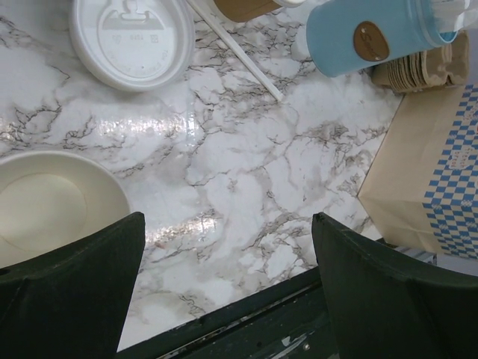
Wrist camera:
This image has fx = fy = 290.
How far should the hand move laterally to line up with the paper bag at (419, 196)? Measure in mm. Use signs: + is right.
276

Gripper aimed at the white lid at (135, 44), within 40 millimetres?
no

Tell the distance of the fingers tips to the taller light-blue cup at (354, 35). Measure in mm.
332

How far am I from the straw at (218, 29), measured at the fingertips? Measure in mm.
258

